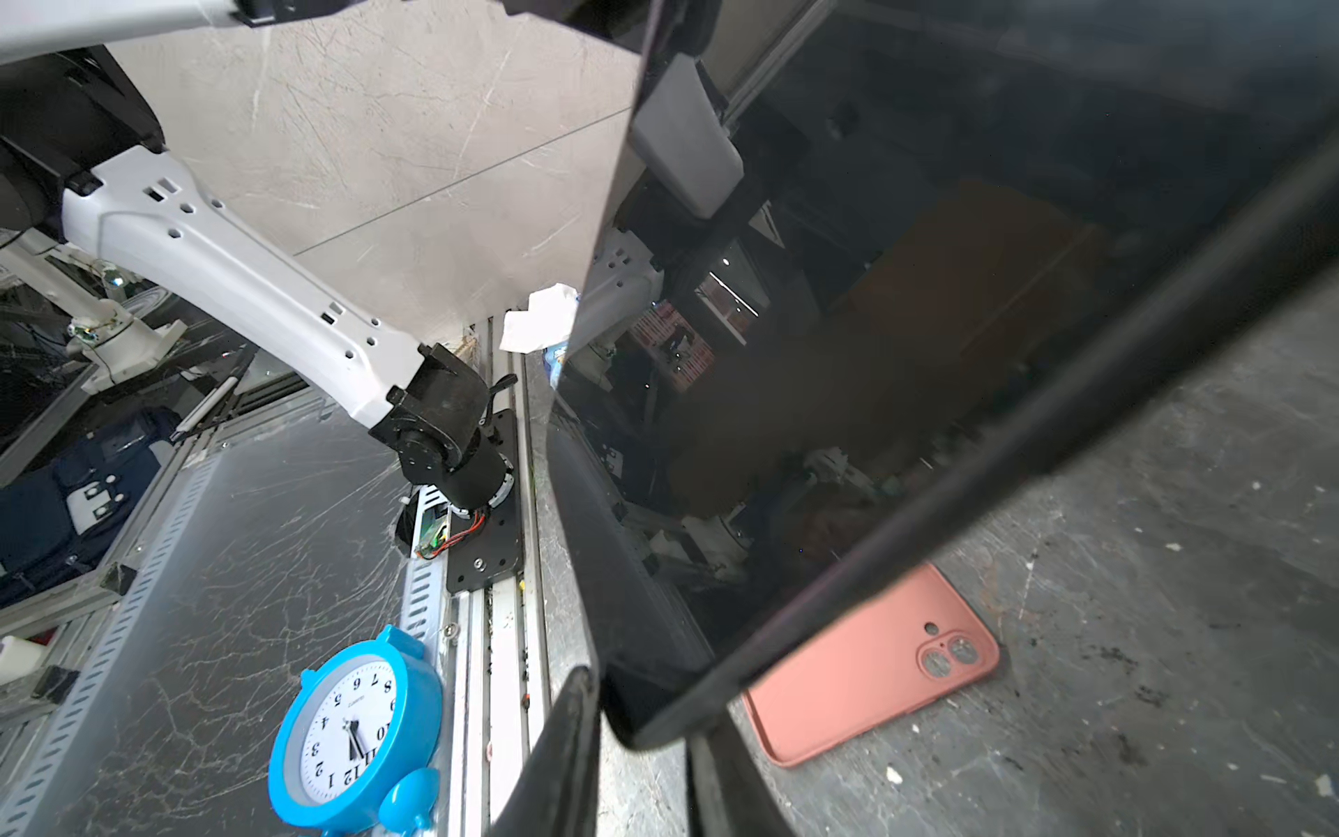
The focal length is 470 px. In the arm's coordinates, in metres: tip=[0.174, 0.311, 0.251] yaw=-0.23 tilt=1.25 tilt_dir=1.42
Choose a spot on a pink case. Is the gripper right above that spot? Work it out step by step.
Pink case: at (895, 655)
Spot straight below the gripper: (753, 832)
Gap right in the image ≈ 0.099 m
Gap up in the image ≈ 0.077 m
Image right, in the arm's axes = (cos(yaw), sin(yaw)) = (cos(-0.23), sin(-0.23)) = (0.974, -0.228)
Image up, in the arm's axes = (-sin(yaw), cos(yaw)) = (0.228, 0.974)
Move = gap right × image right + gap up × image up = 0.099 × (0.974, -0.228) + 0.077 × (0.228, 0.974) = (0.114, 0.052) m
Target = tip + move = (0.174, 0.311) + (0.114, 0.052) = (0.288, 0.363) m
Length of the move = √(0.114² + 0.052²) = 0.125 m
Lined up (within 0.02 m)? 0.125 ≥ 0.02, so no
